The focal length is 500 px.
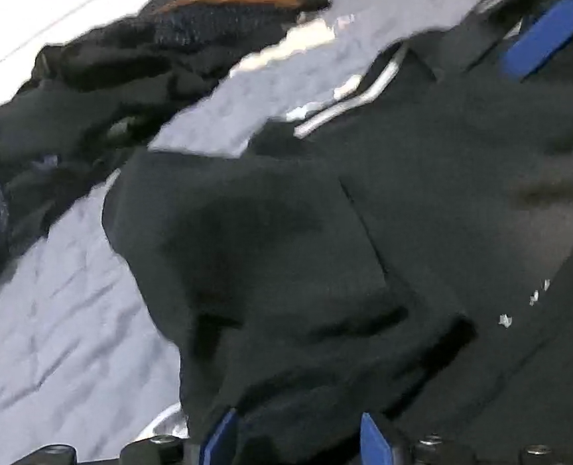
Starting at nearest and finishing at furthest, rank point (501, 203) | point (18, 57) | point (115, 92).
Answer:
point (501, 203)
point (115, 92)
point (18, 57)

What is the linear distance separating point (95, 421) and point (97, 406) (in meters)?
0.01

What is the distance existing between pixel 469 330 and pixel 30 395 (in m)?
0.28

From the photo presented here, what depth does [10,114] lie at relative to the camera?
0.62m

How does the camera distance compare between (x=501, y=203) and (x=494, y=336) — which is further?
(x=501, y=203)

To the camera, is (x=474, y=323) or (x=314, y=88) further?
(x=314, y=88)

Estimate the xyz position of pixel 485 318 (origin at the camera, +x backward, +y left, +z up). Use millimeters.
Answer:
(-189, -81, -34)

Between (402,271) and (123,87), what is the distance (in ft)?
1.95

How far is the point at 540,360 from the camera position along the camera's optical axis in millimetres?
160

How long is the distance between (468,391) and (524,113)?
0.21m

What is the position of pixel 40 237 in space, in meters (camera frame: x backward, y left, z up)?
(-0.555, 0.300, 0.001)

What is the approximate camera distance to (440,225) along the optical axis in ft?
0.81

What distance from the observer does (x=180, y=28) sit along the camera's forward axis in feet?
2.64

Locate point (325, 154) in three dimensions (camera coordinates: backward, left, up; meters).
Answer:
(-0.357, -0.028, 0.057)

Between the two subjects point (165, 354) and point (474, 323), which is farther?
point (165, 354)

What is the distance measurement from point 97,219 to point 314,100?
0.842 feet

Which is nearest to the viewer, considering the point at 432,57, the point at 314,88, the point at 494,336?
the point at 494,336

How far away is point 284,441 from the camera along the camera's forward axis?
0.492 feet

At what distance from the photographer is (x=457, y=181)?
0.885 feet

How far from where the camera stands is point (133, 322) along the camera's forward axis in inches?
12.11

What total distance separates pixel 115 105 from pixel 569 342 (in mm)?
635

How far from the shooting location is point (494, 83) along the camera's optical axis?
0.35 metres

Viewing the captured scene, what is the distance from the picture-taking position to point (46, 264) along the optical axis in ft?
1.56
